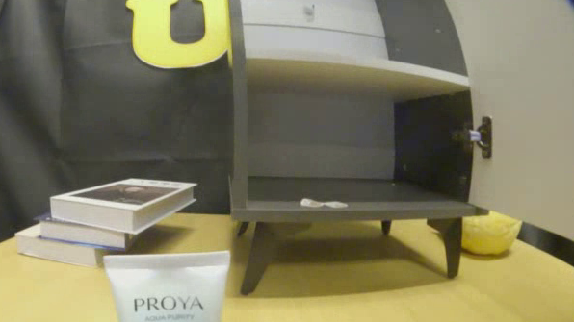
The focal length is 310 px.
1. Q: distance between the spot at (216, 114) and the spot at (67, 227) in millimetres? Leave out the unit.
510
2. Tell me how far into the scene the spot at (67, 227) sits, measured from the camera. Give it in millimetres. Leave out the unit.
384
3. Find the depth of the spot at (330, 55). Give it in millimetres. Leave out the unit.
362
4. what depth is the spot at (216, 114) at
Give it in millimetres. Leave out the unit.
793
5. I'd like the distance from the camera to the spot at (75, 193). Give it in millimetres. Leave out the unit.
417
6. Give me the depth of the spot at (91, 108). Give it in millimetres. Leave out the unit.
726
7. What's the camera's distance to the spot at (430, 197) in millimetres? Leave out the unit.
482
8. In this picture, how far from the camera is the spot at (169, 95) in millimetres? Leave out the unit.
770
